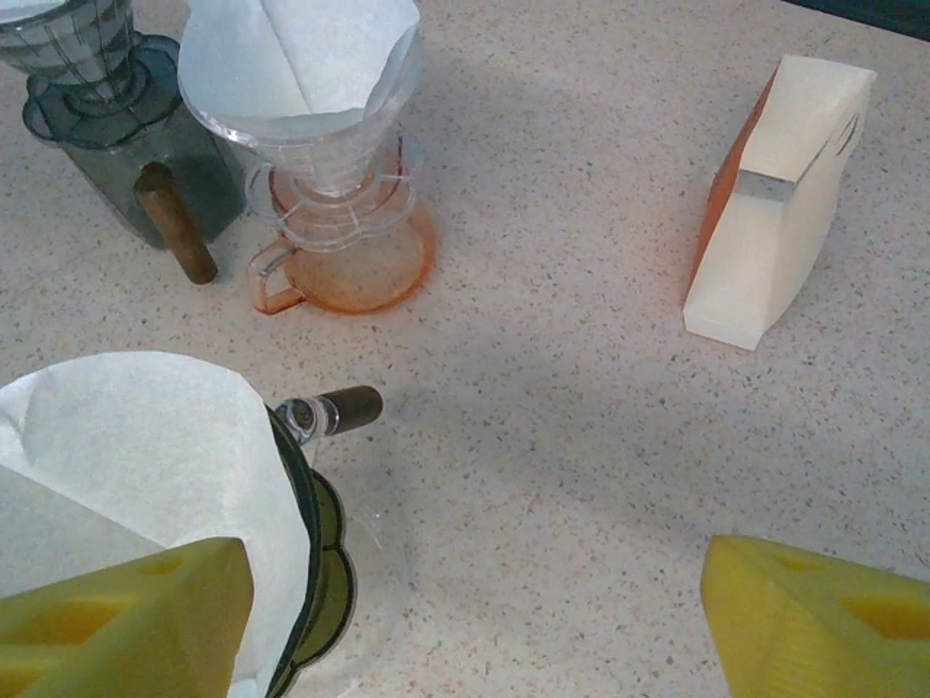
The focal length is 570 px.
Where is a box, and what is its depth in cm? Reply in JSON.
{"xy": [769, 204], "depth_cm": 40.7}
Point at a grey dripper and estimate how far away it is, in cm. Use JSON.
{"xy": [103, 117], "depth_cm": 30.8}
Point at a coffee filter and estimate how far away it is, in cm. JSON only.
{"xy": [144, 451], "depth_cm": 16.2}
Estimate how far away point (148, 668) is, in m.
0.066
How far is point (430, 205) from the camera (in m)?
0.417
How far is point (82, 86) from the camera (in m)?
0.291
